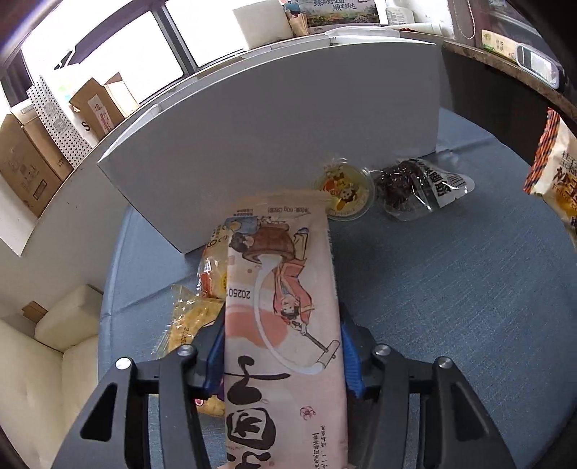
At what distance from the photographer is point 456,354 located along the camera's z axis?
0.292 feet

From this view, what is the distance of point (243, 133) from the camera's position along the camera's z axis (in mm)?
129

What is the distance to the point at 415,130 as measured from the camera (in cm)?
15.6

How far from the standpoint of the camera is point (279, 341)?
95mm

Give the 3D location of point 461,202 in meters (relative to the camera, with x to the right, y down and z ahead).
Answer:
(0.149, -0.040, 0.140)

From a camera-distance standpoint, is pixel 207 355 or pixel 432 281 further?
pixel 432 281

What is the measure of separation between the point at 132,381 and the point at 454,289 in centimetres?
17.5

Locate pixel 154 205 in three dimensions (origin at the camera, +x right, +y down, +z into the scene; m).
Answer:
(-0.102, -0.034, 0.149)

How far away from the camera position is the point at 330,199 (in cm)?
14.7

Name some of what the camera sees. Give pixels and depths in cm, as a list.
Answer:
- round yellow jelly cup [344,189]: 15.1 cm
- long pink snack packet [281,324]: 9.9 cm

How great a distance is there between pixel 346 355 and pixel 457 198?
0.147m

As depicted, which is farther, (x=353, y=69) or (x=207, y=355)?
(x=353, y=69)

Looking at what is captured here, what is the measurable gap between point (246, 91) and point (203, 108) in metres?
0.028

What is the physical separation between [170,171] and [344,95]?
13.2 cm

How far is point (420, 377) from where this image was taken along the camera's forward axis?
0.064 metres

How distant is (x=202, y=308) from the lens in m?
0.132

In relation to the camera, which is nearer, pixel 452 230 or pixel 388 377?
pixel 388 377

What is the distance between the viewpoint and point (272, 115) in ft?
0.409
